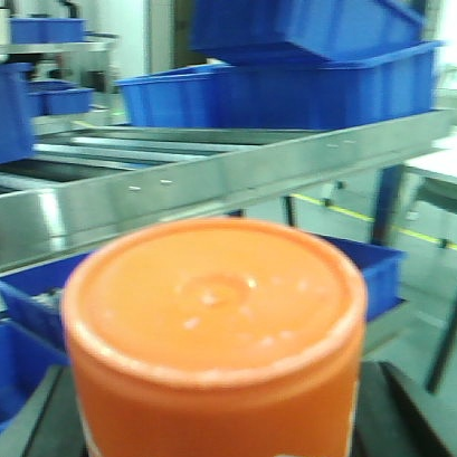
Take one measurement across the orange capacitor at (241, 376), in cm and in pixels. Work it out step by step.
Actual size ≈ 4.1 cm
Opposite edges: (74, 376), (359, 376)
Apparent size = 359 - 74 = 285 px
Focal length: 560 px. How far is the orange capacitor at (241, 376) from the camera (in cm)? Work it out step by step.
Depth = focal length · actual size / apparent size = 560 · 4.1 / 285 = 8.1 cm
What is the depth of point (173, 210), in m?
0.859
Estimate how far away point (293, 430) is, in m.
0.074
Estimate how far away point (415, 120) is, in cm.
122.0
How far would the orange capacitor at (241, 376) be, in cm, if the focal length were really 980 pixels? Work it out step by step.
Depth = focal length · actual size / apparent size = 980 · 4.1 / 285 = 14.1 cm
